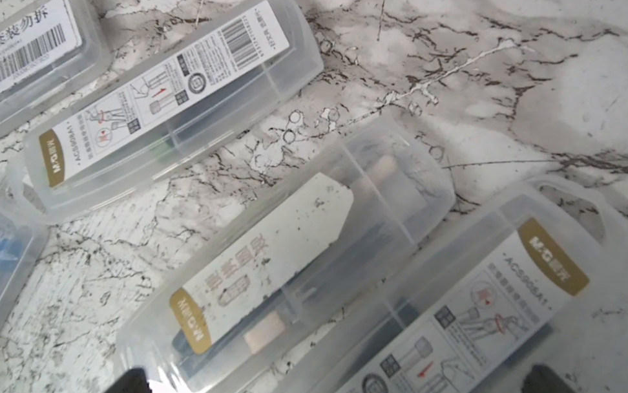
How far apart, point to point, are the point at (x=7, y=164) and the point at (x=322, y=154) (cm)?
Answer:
14.7 cm
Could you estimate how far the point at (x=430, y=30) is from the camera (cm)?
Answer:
17.4 cm
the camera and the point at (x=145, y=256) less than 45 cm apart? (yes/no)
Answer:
yes
